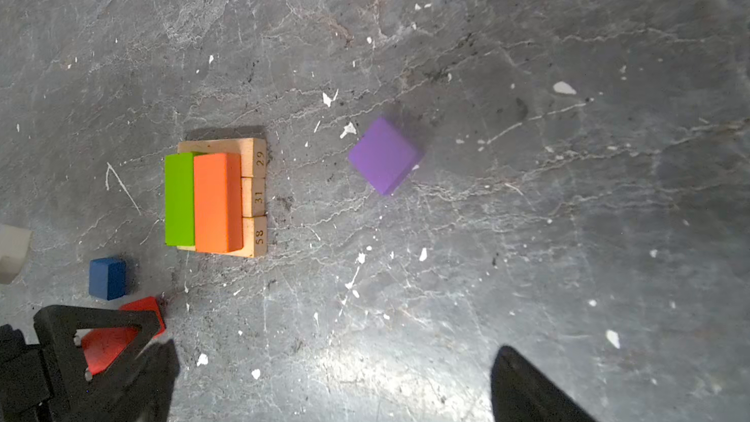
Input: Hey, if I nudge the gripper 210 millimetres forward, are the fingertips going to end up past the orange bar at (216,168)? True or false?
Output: true
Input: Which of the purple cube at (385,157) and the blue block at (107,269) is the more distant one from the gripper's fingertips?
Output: blue block
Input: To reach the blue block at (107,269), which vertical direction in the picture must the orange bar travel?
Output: down
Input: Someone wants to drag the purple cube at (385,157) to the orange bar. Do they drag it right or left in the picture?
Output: left
